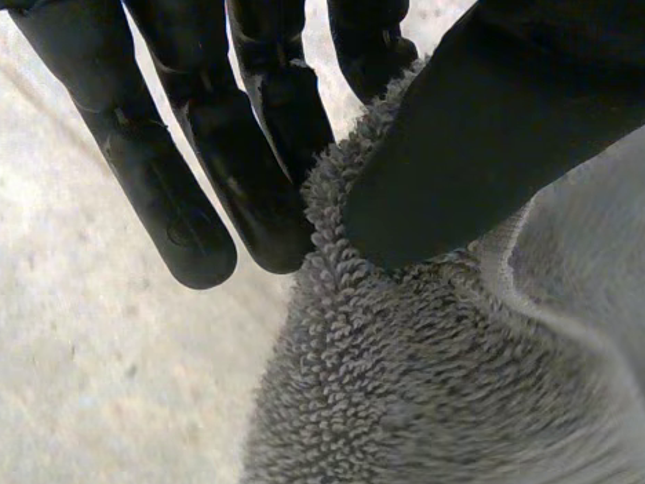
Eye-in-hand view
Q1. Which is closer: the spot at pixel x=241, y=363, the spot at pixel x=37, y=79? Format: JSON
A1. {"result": "spot at pixel x=241, y=363"}

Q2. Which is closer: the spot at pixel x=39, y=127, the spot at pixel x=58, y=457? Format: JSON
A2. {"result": "spot at pixel x=58, y=457"}

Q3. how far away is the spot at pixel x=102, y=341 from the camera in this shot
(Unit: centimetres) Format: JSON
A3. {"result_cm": 53.9}

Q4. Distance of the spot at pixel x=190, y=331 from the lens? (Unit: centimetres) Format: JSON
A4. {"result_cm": 55.8}

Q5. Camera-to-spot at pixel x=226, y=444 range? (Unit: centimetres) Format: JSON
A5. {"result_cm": 51.9}

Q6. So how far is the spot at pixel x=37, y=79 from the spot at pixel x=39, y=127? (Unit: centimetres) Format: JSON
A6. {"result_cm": 6.6}

